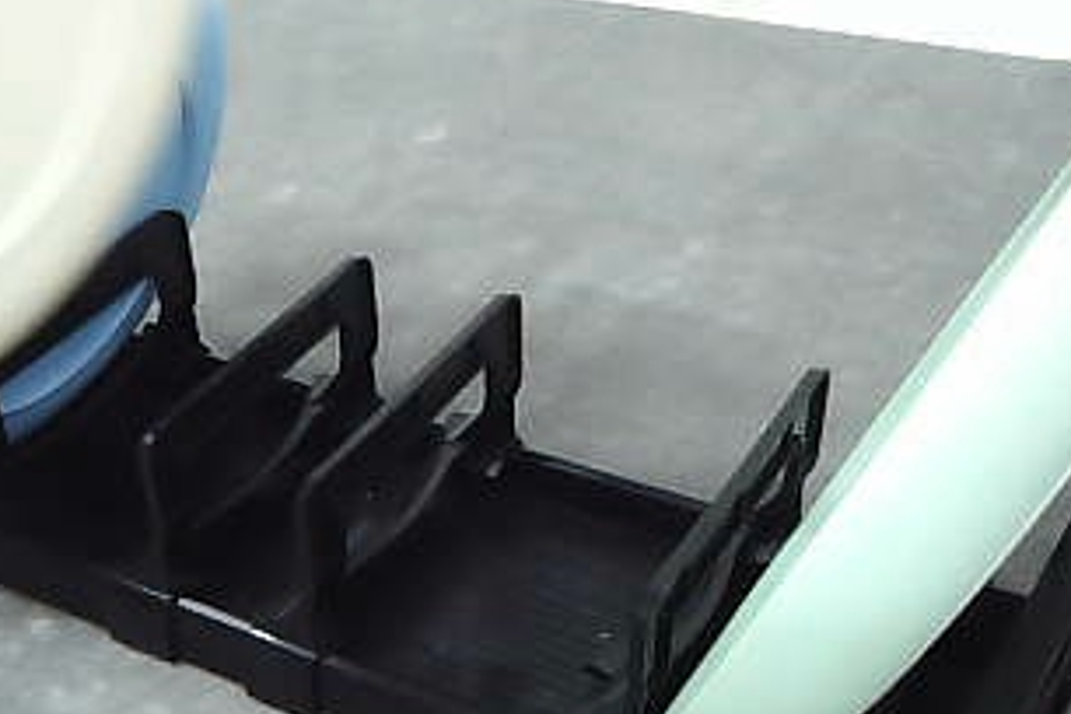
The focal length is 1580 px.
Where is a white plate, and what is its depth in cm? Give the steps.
Location: (1023, 376)
Edge pixels: (901, 391), (1047, 499)
Span in pixels = sqrt((1047 - 901)^2 + (499 - 391)^2) = 182 px
True span ≈ 3.1 cm
Distance = focal length * true span / span in pixels = 1580 * 3.1 / 182 = 26.9 cm
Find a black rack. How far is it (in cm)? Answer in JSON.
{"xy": [432, 586], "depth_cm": 45.9}
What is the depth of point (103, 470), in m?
0.501
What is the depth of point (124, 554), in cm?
46.3
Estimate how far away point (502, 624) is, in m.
0.446
